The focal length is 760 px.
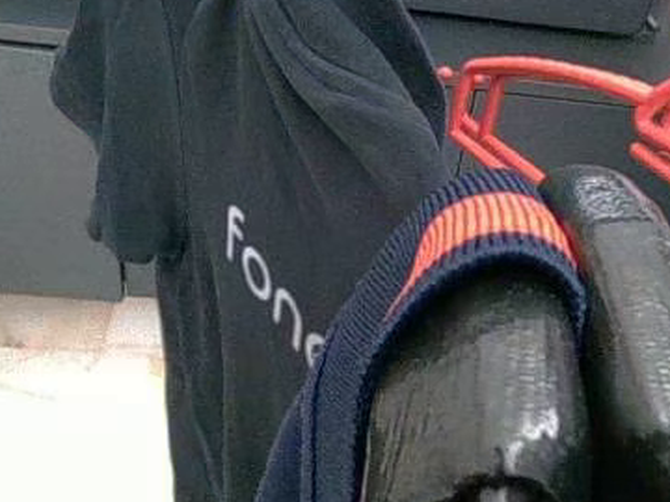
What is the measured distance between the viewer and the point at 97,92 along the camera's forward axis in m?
0.46

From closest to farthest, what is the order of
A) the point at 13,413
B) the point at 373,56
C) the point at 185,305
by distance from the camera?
the point at 373,56 < the point at 185,305 < the point at 13,413

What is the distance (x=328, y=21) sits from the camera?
0.846ft

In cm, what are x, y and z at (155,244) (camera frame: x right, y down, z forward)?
(-11.0, -0.5, 48.2)

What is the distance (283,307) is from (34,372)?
878mm

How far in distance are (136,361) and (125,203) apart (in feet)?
2.43

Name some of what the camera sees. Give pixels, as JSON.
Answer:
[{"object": "navy garment", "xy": [322, 411]}]

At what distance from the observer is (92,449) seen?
1037 millimetres

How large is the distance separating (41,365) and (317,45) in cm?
100.3

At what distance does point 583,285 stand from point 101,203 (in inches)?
17.71

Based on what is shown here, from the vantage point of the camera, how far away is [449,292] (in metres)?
0.06

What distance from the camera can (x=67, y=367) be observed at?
1.14 metres

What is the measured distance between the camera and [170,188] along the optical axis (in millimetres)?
446

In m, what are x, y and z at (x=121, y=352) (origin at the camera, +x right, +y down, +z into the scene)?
(-0.314, 0.150, 1.172)

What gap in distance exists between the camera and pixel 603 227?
0.07 m

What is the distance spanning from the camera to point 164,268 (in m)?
0.52

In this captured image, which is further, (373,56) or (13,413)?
(13,413)
